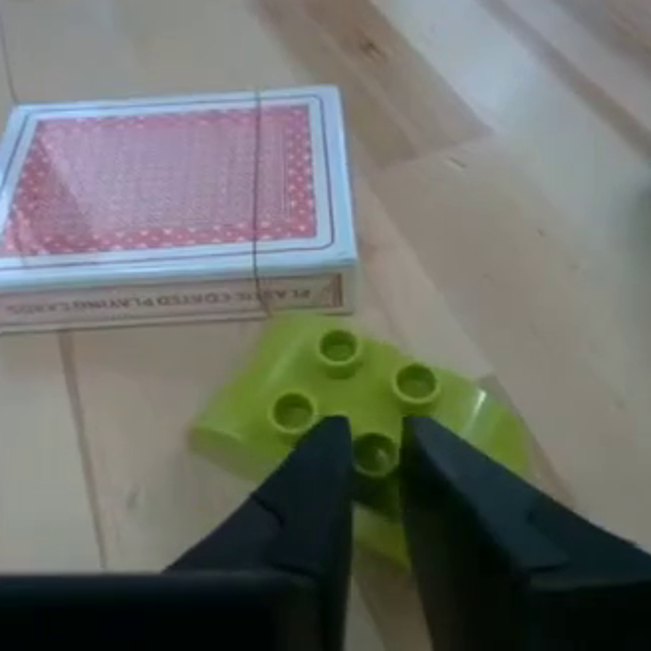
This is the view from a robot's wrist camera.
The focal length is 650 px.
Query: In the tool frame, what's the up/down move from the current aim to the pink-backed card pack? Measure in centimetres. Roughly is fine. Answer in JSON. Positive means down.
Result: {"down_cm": -3}
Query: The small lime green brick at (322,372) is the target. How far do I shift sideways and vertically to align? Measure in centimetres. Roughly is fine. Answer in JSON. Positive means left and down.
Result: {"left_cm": 1, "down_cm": -1}
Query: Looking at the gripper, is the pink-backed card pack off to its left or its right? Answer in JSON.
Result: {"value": "left"}
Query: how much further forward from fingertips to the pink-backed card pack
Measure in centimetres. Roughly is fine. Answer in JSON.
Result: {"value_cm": 6}
